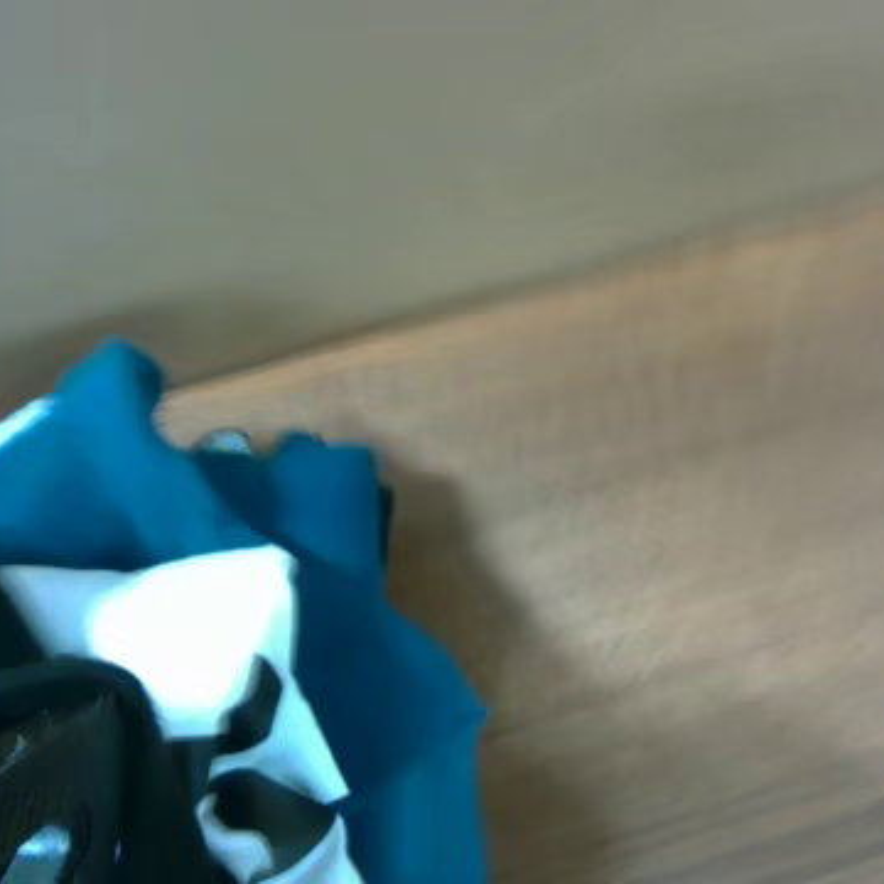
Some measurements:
Prompt: Distance the end effector must still advance to draw even with the dark fabric located at (87, 499)? No need to be exact.
Response: About 12 cm, forward only.

Prompt: Compute the lateral displacement of the dark fabric located at (87, 499) from the center of the fingertips. No need to be exact.
Response: Just about 12 cm left.

